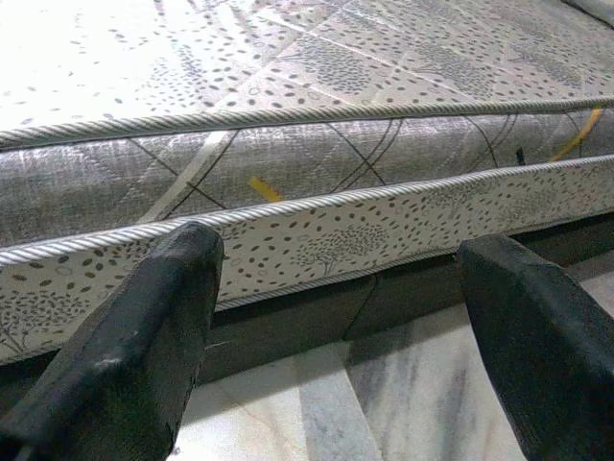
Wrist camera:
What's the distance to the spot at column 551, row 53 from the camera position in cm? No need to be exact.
About 53 cm.
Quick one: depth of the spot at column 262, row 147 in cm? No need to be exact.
Roughly 29 cm.
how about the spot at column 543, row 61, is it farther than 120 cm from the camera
No.
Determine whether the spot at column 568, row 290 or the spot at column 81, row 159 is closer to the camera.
That's the spot at column 568, row 290.
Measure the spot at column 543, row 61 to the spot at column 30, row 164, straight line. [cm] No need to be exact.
Approximately 56 cm.
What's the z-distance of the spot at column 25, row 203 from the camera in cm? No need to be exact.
Roughly 23 cm from the viewpoint.
